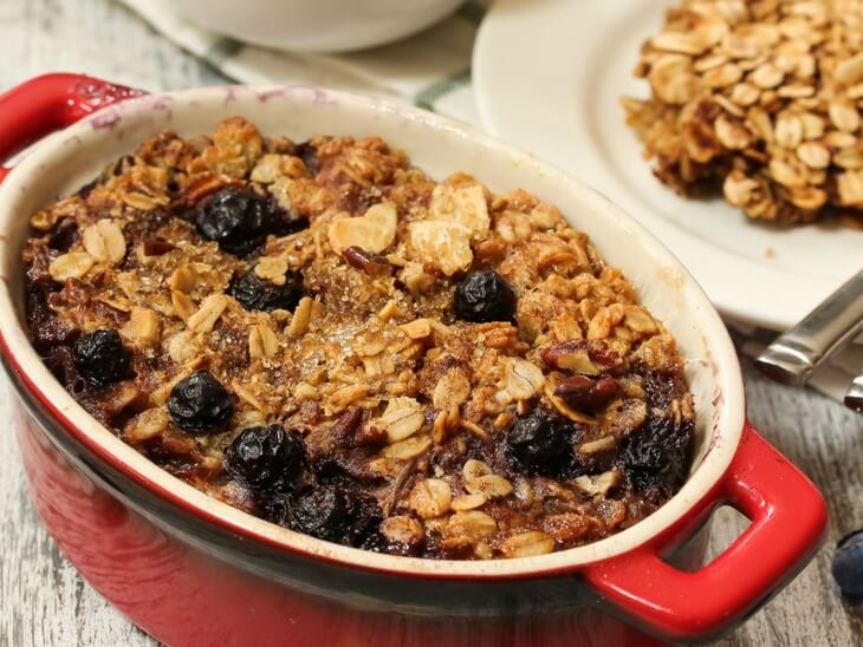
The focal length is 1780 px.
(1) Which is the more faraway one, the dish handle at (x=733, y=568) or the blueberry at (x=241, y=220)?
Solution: blueberry
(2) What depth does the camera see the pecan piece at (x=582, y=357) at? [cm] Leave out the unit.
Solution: 25.9
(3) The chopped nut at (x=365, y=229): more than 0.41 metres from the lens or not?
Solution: nope
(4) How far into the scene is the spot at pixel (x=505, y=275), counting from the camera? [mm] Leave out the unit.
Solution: 275
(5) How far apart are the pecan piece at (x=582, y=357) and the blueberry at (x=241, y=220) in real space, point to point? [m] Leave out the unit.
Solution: 0.059
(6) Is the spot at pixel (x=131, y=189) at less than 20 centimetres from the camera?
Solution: nope
